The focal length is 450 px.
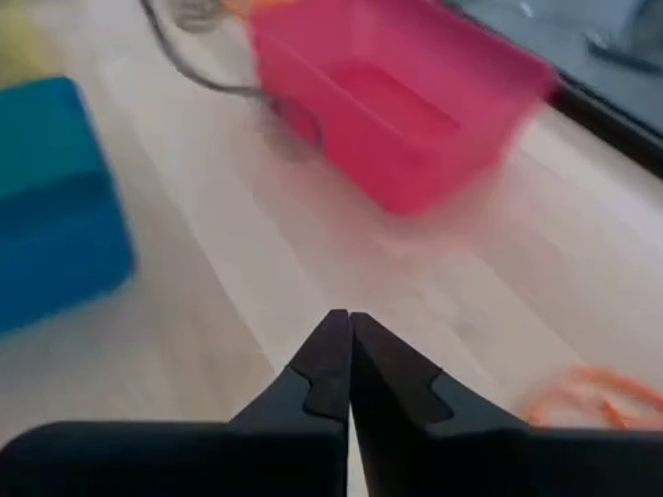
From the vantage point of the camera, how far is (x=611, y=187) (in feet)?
1.05

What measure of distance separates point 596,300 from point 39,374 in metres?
0.30

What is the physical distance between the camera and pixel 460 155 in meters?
0.26

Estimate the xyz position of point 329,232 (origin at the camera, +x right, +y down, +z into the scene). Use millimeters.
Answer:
(-2, -10, 285)

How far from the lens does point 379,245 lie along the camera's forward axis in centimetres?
28.1

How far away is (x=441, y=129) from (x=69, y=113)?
0.26m

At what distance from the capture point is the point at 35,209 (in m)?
0.28

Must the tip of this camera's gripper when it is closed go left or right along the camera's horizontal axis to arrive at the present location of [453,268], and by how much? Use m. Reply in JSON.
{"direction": "right", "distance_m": 0.068}

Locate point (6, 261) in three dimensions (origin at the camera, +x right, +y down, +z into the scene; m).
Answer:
(-0.144, 0.006, 0.190)

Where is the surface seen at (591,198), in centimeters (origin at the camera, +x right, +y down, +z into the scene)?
(17.7, -3.4, 31.4)

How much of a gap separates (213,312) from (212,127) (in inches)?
6.45

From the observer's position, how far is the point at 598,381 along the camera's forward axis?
9.21 inches

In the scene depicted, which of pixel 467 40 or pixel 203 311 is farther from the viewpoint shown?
pixel 467 40

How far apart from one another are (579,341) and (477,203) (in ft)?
0.35

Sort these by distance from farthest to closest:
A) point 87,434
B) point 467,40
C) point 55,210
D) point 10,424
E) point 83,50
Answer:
1. point 83,50
2. point 467,40
3. point 55,210
4. point 10,424
5. point 87,434

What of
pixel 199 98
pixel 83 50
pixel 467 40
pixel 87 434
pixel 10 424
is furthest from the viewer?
pixel 83 50

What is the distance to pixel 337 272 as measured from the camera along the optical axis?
267 millimetres

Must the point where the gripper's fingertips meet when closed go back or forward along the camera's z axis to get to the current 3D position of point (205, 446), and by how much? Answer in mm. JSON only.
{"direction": "back", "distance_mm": 75}

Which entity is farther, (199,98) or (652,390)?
(199,98)

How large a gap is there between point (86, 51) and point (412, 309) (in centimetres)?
37.7

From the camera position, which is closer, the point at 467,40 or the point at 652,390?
the point at 652,390

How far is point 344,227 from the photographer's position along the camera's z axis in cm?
28.8

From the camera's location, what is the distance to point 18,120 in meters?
0.26

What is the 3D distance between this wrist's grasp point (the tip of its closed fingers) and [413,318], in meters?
0.15

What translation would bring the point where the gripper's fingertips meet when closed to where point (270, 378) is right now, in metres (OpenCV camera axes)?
(-0.036, 0.047, 0.116)

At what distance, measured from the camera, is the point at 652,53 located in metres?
1.97

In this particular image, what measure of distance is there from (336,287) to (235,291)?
5.8cm
